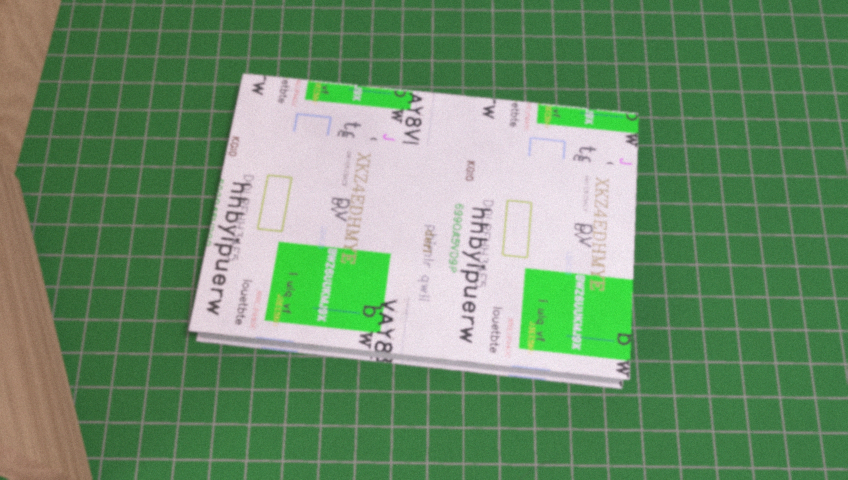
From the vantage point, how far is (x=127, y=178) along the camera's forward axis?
0.476 metres

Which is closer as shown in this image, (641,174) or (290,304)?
(290,304)

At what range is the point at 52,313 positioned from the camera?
450 mm

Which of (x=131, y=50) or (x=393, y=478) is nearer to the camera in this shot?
(x=393, y=478)

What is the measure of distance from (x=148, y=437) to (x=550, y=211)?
0.670ft

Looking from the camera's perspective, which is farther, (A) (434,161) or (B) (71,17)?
(B) (71,17)

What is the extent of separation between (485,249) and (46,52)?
24.7 cm

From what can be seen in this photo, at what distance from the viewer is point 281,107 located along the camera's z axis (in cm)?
47.2

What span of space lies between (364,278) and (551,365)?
90 mm

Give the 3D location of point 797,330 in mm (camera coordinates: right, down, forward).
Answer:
(169, 41, 449)

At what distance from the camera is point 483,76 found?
0.499 meters

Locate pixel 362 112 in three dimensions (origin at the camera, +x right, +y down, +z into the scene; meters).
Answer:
(-0.029, -0.061, 0.471)

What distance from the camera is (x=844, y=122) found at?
490 millimetres

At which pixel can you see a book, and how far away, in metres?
[424, 231], 0.448 metres

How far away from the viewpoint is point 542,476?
16.67 inches

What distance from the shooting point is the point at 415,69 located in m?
0.500

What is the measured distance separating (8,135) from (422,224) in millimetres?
201

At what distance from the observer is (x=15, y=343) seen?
1.238 feet
